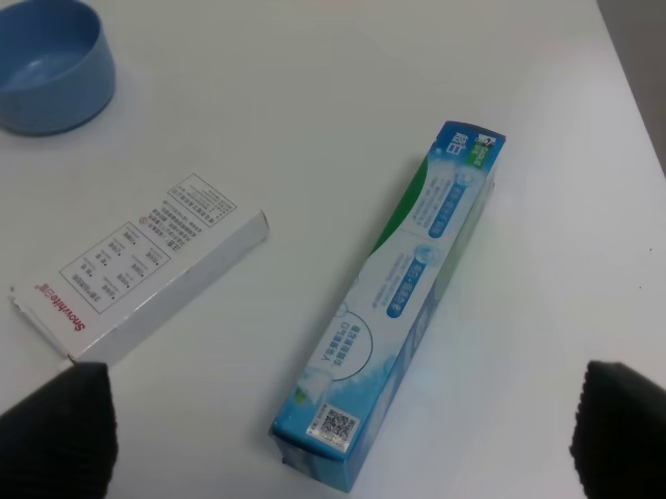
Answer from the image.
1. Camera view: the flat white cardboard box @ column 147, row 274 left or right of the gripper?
Left, I think.
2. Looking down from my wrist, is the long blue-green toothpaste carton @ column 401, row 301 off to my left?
Nope.
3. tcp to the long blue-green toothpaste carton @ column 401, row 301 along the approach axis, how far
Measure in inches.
Close to 5.8 inches.
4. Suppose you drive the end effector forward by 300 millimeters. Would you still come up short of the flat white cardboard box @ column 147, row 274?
Nope.
